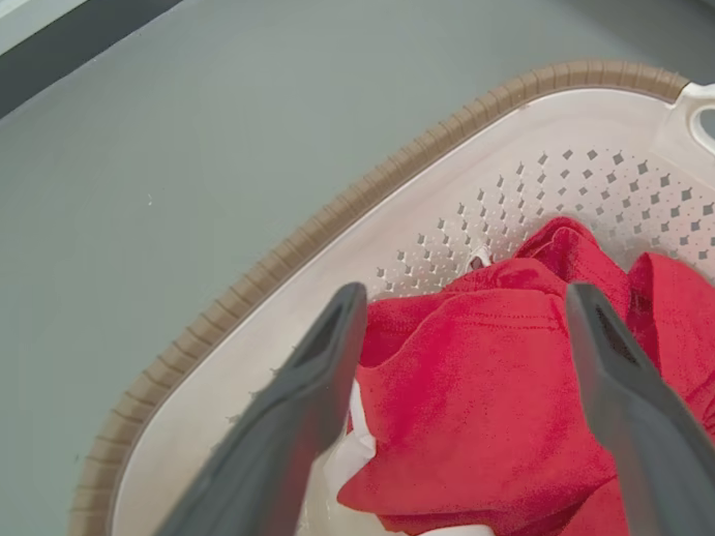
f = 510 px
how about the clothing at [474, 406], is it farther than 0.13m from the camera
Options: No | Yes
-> Yes
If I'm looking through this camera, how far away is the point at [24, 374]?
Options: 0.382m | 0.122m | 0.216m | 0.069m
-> 0.382m
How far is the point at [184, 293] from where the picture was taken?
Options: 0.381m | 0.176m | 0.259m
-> 0.381m
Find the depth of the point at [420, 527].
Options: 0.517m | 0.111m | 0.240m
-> 0.240m
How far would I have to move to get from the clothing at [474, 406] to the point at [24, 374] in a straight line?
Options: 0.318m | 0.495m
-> 0.318m
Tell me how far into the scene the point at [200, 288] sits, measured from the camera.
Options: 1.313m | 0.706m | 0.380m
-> 0.380m
